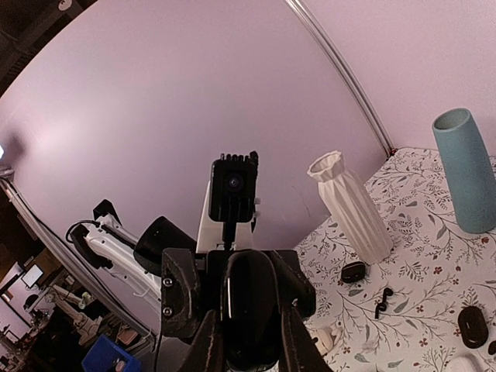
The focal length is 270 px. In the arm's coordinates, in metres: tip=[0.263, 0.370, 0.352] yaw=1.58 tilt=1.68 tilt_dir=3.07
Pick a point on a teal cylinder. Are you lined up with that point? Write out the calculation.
Teal cylinder: at (470, 180)
Going straight down, the gripper lands at: (252, 319)
Gap right in the image ≈ 0.269 m
Gap up in the image ≈ 0.223 m
Image right, in the arm's axes = (cos(yaw), sin(yaw)) = (cos(1.58), sin(1.58)) = (-0.009, 1.000)
Image up, in the arm's axes = (-sin(yaw), cos(yaw)) = (-1.000, -0.009)
Move = gap right * image right + gap up * image up = 0.269 * (-0.009, 1.000) + 0.223 * (-1.000, -0.009) = (-0.225, 0.267) m
New position = tip + move = (0.263, 0.370) + (-0.225, 0.267) = (0.038, 0.637) m
Distance to move = sqrt((-0.225)^2 + 0.267^2) = 0.349 m
Lined up (within 0.02 m)? 0.349 >= 0.02, so no
